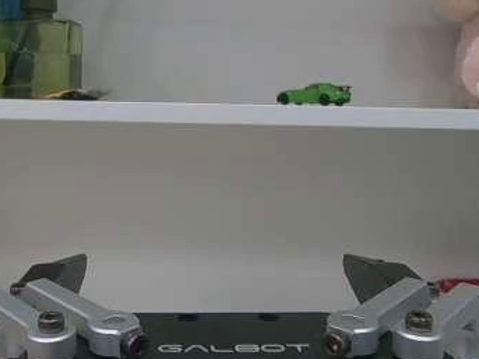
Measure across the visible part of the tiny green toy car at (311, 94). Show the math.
Physical size ≈ 7.7 cm
Edges: (279, 94), (351, 94)
Size in the image = 351 - 279 = 72 px
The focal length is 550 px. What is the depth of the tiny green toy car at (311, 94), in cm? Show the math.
Distance = focal length * physical size / size in the image = 550 * 7.7 / 72 = 58.8 cm
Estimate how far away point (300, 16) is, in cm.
73.2
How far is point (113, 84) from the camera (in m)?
0.740
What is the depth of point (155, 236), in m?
0.754
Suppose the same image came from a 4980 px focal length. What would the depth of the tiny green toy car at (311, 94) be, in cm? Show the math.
Distance = focal length * physical size / size in the image = 4980 * 7.7 / 72 = 532.6 cm
